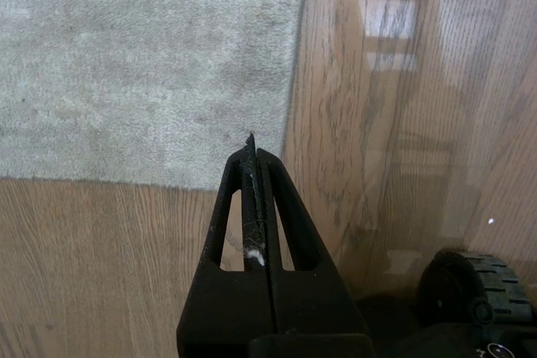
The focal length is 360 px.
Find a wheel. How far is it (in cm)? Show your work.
Position in the image: (470, 291)
Opposite edges: (418, 288), (521, 286)
Apparent size = sqrt((521 - 418)^2 + (288 - 286)^2) = 103 px
Actual size ≈ 13.7 cm
Distance from the camera = focal length * actual size / apparent size = 360 * 13.7 / 103 = 47.9 cm
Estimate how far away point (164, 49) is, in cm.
42.2
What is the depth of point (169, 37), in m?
0.417
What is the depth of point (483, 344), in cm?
36.1
